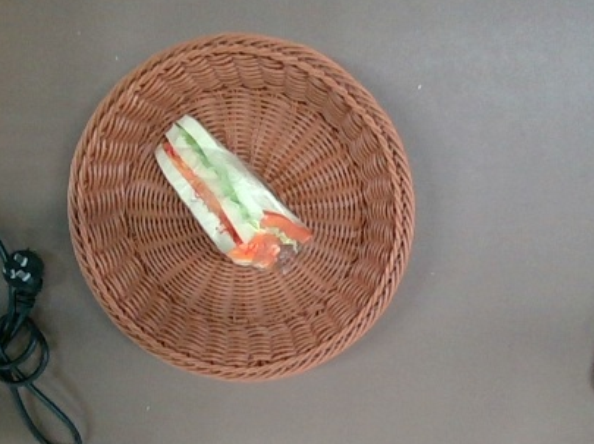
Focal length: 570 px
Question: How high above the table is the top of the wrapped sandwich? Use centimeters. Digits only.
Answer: 13.4

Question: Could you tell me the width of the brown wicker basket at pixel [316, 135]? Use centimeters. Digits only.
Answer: 29.0

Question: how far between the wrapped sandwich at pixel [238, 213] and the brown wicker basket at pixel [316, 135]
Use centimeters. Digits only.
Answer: 13.1

